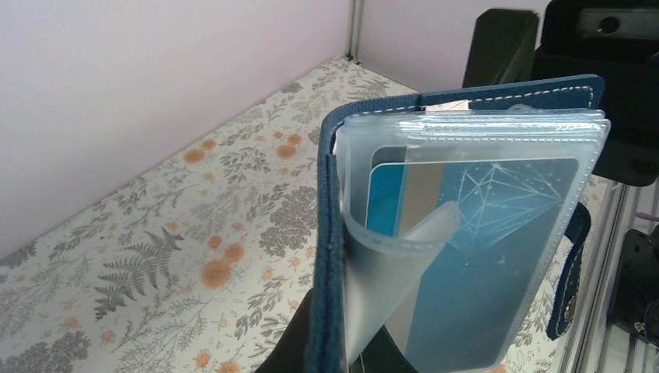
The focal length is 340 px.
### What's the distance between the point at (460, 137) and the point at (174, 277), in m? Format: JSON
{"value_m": 0.52}

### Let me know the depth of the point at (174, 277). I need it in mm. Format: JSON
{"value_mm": 498}

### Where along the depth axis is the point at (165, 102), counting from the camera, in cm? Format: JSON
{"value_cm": 60}

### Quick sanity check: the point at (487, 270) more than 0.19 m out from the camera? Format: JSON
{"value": false}

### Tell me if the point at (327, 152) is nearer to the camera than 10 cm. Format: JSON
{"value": true}

